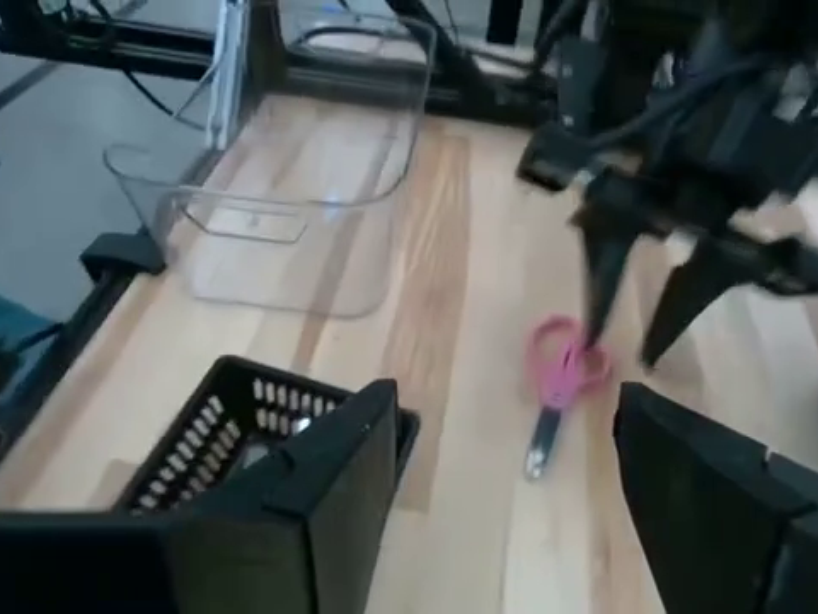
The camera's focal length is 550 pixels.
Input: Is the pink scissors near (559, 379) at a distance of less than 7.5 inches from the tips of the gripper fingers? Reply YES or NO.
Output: NO.
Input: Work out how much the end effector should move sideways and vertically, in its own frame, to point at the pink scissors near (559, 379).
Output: 2.3 inches right; 4.5 inches down.
